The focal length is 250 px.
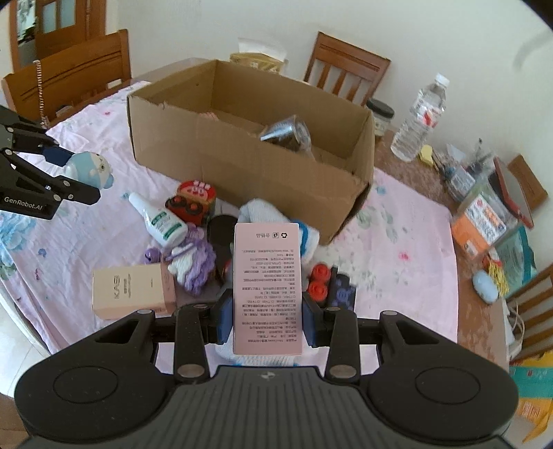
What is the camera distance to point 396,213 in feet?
1.222

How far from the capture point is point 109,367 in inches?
2.01

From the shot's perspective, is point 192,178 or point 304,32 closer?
point 192,178

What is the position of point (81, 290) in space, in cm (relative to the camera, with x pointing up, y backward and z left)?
(-5.3, -20.2, 18.4)

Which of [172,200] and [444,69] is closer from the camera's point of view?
[172,200]

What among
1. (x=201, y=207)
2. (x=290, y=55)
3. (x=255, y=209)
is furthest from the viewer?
(x=290, y=55)

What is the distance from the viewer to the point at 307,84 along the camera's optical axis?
356 millimetres

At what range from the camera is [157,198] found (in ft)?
0.956

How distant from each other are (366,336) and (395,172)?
46.2 cm

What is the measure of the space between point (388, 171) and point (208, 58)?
1.405 metres

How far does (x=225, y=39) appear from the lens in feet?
3.791

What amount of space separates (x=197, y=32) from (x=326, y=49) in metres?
0.798

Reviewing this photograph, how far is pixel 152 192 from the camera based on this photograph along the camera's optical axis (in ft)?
0.970

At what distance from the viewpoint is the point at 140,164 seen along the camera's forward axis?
319 mm

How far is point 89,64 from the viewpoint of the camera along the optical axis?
0.440 m

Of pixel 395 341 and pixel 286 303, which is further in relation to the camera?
pixel 286 303

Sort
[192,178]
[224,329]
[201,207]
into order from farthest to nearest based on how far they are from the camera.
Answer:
[192,178] > [201,207] > [224,329]

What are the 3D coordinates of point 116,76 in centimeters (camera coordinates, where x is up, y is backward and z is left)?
(46.0, -53.6, 43.2)

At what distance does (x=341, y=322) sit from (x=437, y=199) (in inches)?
19.49

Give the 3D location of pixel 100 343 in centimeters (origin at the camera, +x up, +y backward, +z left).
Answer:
(-3.2, -6.0, 5.0)

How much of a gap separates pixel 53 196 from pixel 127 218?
0.137 m

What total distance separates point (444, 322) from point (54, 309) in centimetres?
45.0

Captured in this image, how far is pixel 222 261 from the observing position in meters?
0.246
